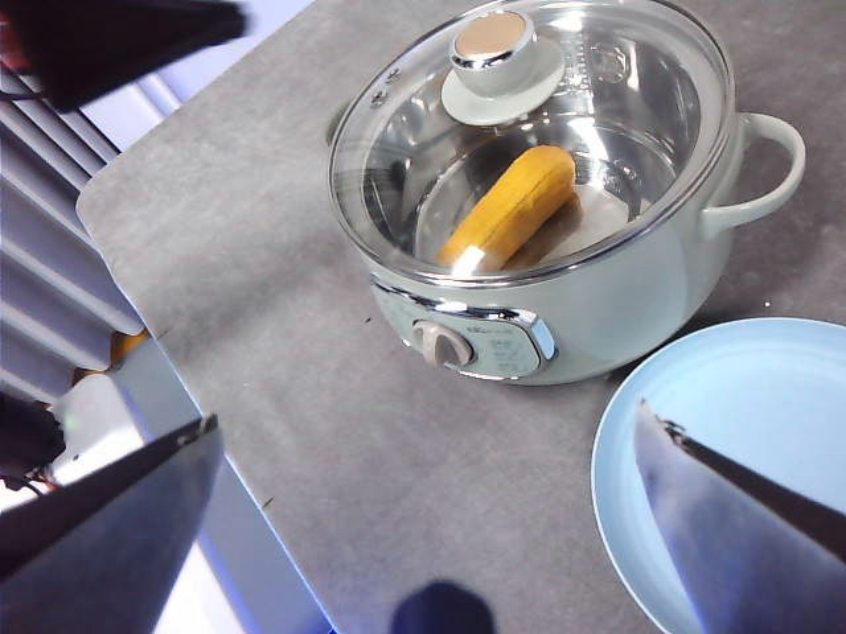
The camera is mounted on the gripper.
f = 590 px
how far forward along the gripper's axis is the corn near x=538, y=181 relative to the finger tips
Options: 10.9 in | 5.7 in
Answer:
10.9 in
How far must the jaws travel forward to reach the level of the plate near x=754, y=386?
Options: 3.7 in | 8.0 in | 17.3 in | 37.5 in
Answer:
8.0 in
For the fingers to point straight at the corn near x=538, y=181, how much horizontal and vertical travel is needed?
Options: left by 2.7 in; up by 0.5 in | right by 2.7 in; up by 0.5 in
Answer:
right by 2.7 in; up by 0.5 in
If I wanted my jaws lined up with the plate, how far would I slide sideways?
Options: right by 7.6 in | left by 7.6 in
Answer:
right by 7.6 in
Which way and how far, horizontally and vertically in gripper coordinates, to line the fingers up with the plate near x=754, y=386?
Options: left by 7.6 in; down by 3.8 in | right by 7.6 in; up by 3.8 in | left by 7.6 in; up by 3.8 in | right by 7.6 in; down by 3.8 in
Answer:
right by 7.6 in; down by 3.8 in
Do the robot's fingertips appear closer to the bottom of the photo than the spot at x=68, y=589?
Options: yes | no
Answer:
no
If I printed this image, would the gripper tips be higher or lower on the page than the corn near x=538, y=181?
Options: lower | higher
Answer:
lower
